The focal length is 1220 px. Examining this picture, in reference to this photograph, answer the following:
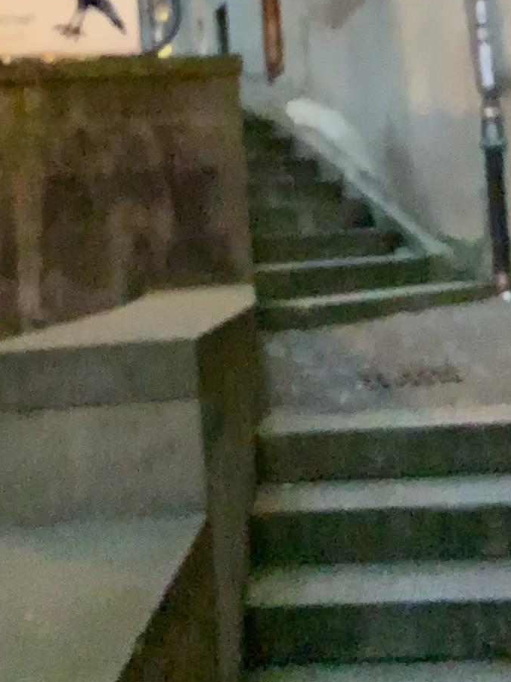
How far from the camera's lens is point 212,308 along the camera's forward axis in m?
3.32

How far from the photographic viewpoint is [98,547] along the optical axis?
2.21 meters

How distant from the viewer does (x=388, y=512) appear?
3326 millimetres

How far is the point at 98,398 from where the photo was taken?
8.02 feet

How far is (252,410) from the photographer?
3534 mm

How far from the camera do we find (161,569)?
2016mm

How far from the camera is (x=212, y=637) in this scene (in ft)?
8.86

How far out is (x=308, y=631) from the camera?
303cm

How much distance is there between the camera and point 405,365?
4.68 m
